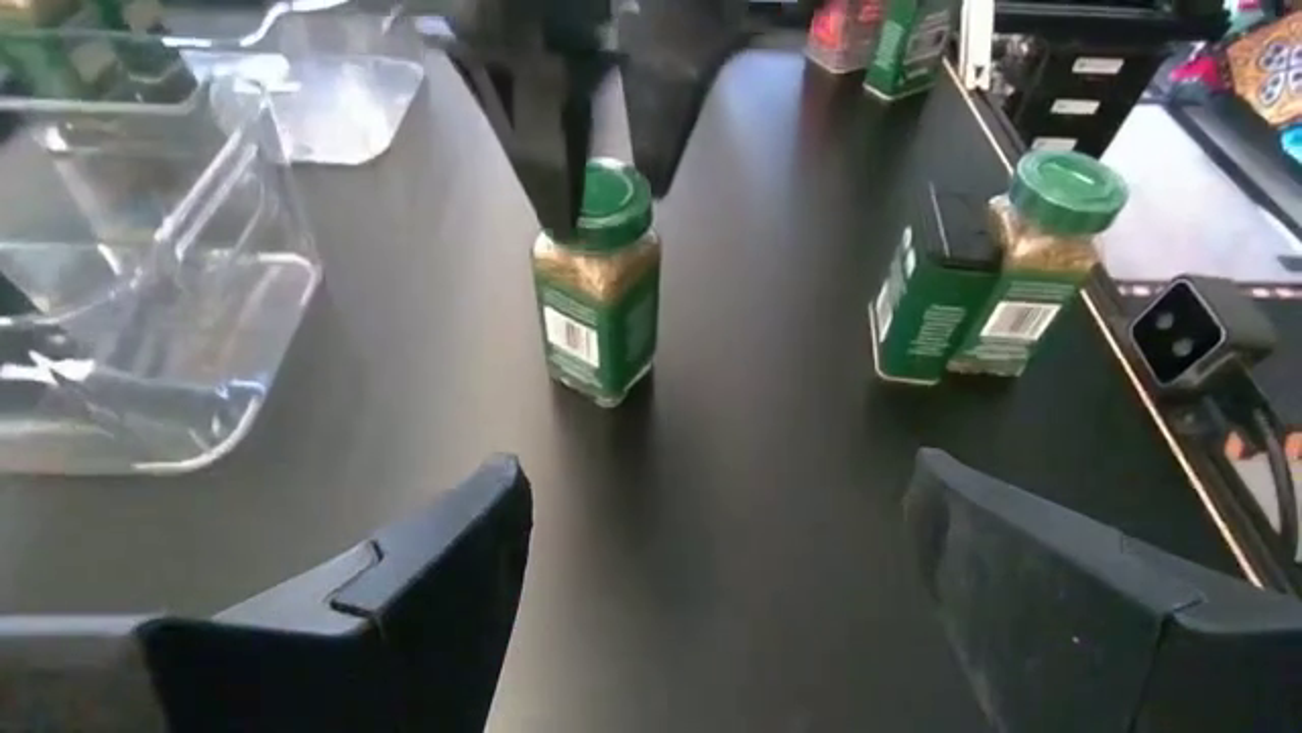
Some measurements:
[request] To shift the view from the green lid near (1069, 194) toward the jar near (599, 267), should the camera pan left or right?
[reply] left
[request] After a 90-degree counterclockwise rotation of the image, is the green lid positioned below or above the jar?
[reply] above
